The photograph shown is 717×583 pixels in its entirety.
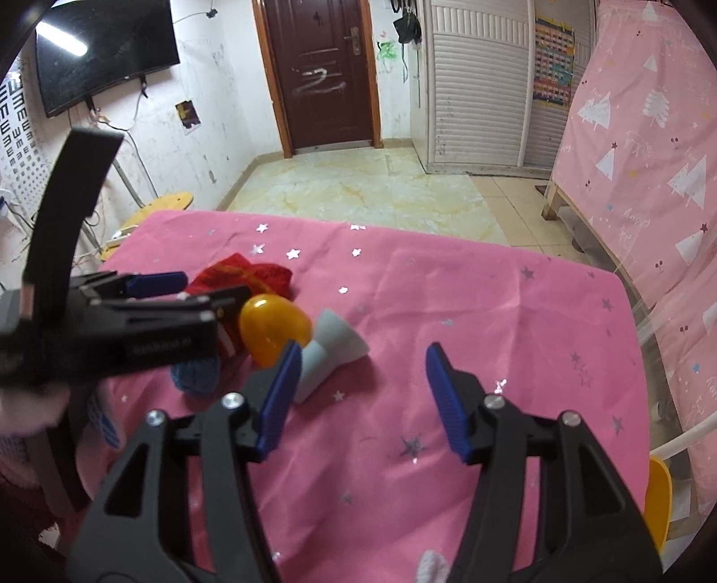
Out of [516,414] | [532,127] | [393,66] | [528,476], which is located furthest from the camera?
[393,66]

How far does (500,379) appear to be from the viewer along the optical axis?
135mm

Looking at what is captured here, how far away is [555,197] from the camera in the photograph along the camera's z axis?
1.294m

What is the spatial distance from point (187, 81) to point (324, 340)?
6.574 feet

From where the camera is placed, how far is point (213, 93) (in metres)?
1.470

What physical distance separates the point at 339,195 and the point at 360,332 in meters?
1.705

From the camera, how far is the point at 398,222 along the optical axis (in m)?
1.493

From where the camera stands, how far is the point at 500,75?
1247 millimetres

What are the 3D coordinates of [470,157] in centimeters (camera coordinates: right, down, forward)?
(78.1, -90.8, 174.4)

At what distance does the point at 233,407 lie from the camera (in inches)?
2.81

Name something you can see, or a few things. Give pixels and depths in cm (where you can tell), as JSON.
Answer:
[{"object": "grey cup", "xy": [334, 349], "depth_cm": 13.8}, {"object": "egg", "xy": [273, 328], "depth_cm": 14.0}, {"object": "yellow bin", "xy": [659, 502]}, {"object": "sock", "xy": [246, 279], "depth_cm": 17.4}]

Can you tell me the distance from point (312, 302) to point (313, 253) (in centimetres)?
4.9

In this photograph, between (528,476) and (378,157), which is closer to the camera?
(528,476)

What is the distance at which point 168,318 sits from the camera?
97 millimetres

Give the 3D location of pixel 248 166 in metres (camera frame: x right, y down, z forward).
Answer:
(-1.034, -1.055, 2.180)

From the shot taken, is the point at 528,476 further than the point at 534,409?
No

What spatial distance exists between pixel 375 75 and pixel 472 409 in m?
2.432

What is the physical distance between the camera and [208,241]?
24.6cm
